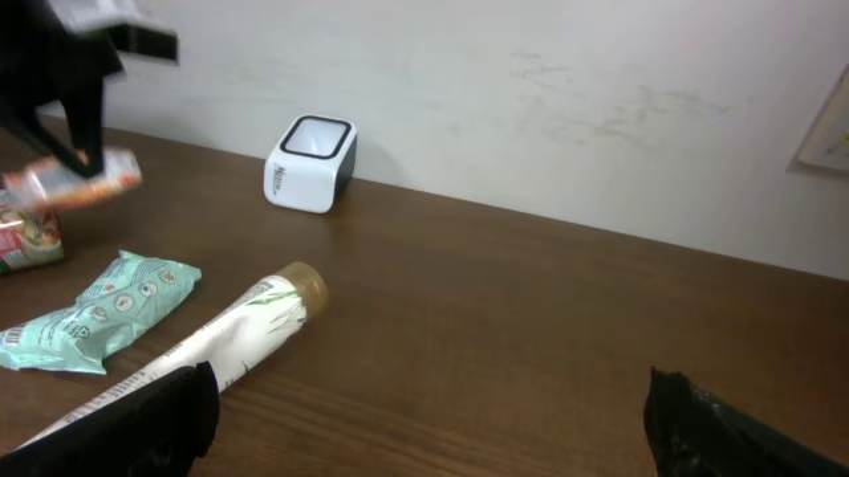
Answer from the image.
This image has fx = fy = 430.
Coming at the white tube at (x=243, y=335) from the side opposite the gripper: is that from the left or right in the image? left
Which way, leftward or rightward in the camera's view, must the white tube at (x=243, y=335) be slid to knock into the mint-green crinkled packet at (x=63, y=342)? leftward
